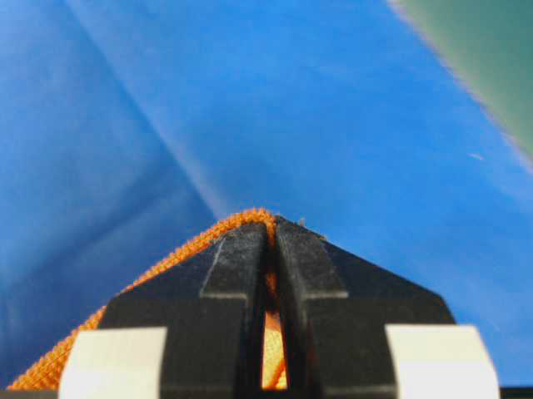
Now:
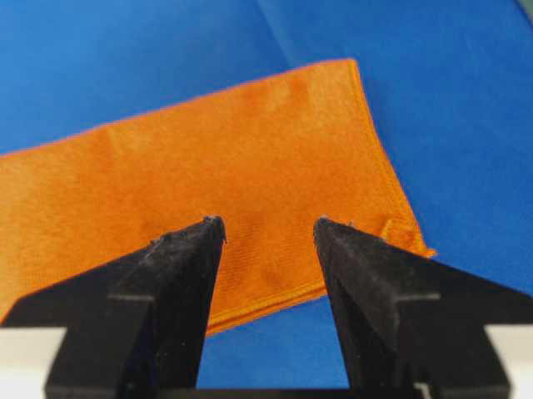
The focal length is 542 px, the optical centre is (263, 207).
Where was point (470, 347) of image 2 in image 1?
on the gripper
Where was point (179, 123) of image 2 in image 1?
out of view
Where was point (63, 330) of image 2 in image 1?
on the gripper
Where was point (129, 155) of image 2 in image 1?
out of view
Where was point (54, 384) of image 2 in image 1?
on the gripper
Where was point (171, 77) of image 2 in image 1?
out of view
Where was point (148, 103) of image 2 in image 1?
out of view
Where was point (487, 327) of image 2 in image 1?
on the gripper
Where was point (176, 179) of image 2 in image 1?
out of view
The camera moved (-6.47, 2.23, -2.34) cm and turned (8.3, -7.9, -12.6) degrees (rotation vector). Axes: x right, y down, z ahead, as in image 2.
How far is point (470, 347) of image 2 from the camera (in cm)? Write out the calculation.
Same point in image 1: it moves with the camera, so can't triangulate
Estimated depth ≈ 8.0 cm
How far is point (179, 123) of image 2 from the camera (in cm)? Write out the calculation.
Same point in image 1: out of view, so can't triangulate
Estimated depth ≈ 32.9 cm
